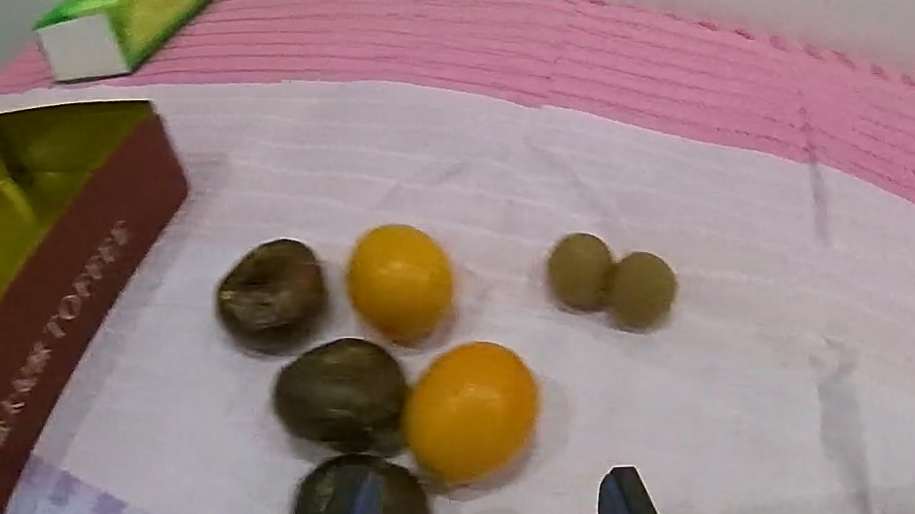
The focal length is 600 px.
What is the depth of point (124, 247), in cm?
22.4
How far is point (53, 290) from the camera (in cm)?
18.6
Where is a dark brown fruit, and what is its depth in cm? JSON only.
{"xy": [273, 298], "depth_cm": 19.5}
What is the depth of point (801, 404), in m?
0.186
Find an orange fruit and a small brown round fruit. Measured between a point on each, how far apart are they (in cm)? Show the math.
Orange fruit: at (472, 408), depth: about 15.7 cm
Small brown round fruit: at (640, 285), depth: about 19.7 cm
Offset across the image: about 6.5 cm
Depth offset = 19.7 - 15.7 = 4.0 cm
Distance = sqrt(offset across the image^2 + depth offset^2) = sqrt(6.5^2 + 4.0^2) = 7.6 cm
